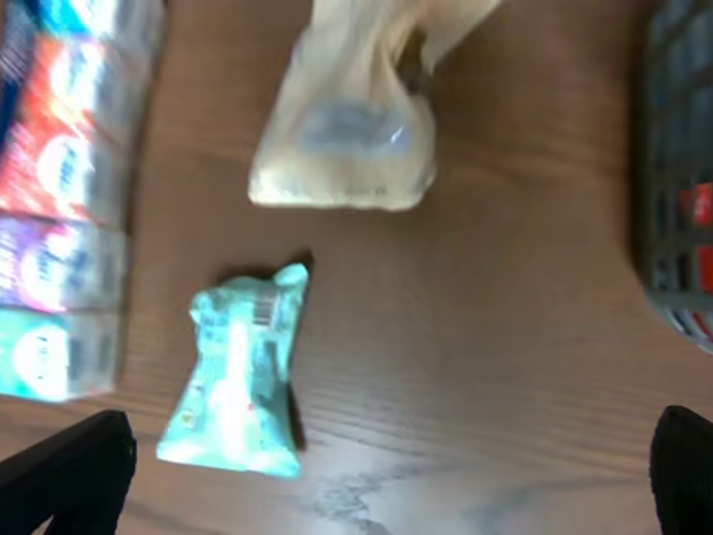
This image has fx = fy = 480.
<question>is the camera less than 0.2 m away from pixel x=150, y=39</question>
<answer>no</answer>
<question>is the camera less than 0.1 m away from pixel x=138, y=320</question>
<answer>no</answer>
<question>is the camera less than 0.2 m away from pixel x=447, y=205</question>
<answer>no</answer>
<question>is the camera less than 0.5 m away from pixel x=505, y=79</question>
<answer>yes</answer>
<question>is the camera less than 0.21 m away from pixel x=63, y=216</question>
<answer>no</answer>
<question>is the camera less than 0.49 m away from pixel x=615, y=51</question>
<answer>yes</answer>
